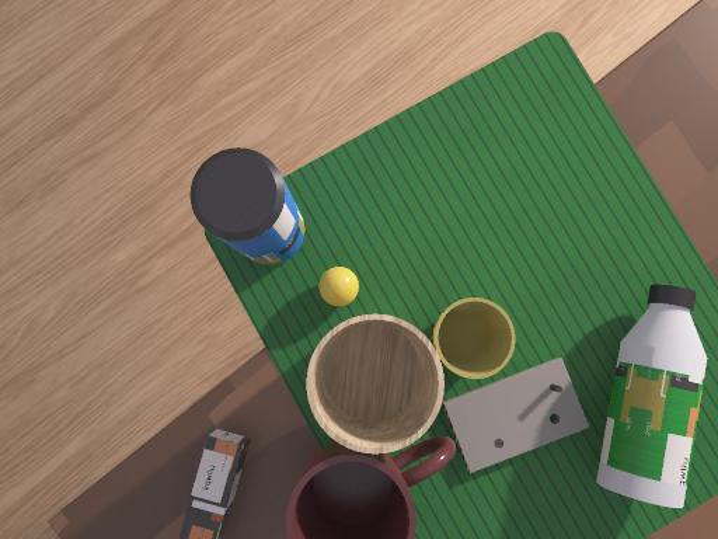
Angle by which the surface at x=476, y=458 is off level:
0°
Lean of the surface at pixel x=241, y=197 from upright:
90°
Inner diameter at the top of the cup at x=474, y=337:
2 inches
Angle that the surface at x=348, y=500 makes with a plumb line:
90°
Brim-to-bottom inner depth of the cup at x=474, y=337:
2 inches
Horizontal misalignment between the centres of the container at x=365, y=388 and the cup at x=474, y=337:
3 inches
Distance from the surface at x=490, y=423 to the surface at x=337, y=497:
5 inches
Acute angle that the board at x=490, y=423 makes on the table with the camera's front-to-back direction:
69°
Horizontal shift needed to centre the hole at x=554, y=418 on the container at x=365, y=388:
5 inches
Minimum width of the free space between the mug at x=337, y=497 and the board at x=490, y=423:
1 inch
